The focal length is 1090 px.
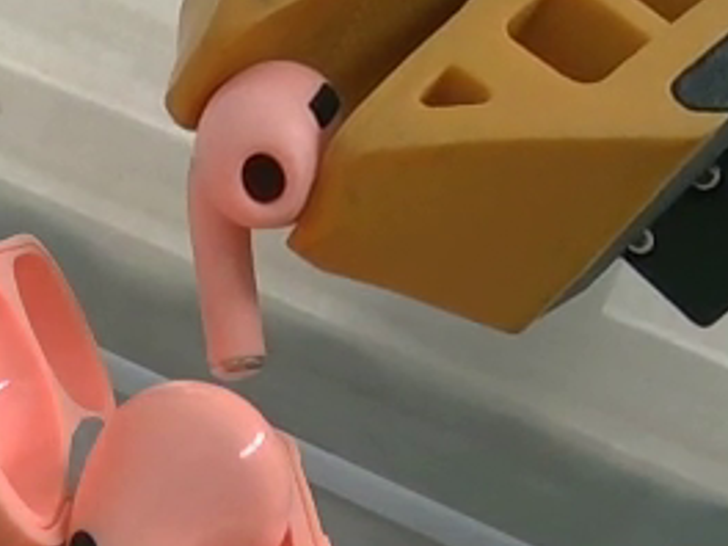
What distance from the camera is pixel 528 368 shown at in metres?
0.828

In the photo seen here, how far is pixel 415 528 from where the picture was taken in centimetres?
84.2

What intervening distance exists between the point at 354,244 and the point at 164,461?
0.142 feet

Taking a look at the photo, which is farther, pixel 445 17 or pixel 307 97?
pixel 445 17

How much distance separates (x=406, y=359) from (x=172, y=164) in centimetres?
23.3

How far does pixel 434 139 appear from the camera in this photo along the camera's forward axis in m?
0.100

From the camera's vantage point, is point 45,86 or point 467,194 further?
point 45,86

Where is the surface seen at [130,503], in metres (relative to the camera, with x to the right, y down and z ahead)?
(-0.015, 0.015, 0.068)

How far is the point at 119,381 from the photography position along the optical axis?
0.849 meters

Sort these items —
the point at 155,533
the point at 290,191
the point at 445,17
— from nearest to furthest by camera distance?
the point at 155,533, the point at 290,191, the point at 445,17

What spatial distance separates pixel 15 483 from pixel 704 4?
81 mm

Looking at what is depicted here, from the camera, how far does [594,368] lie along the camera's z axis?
0.824 metres

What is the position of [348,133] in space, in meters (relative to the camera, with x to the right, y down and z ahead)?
(-0.002, -0.013, 0.100)

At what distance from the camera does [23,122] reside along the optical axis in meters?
0.839

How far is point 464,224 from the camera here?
109 mm

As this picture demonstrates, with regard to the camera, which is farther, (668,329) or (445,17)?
(668,329)

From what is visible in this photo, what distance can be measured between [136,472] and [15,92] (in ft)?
2.709

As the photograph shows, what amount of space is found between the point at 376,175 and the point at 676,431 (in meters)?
0.766

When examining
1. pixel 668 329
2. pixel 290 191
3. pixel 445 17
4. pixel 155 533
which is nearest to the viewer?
pixel 155 533

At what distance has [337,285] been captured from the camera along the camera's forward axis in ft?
2.732

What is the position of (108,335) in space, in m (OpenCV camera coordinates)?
(-0.205, 0.050, 0.859)

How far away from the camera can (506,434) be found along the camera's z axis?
2.740ft

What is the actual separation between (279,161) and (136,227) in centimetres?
76.3
